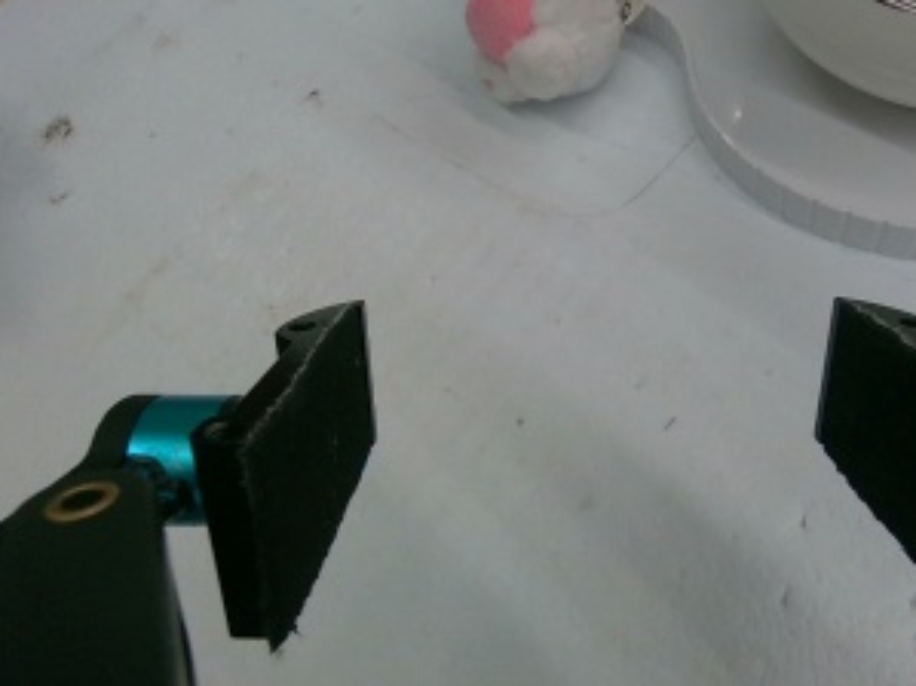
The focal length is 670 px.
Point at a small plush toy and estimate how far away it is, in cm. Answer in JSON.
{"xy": [543, 13], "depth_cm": 22.3}
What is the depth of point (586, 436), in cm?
19.4
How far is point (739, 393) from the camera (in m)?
0.188
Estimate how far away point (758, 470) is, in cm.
17.7
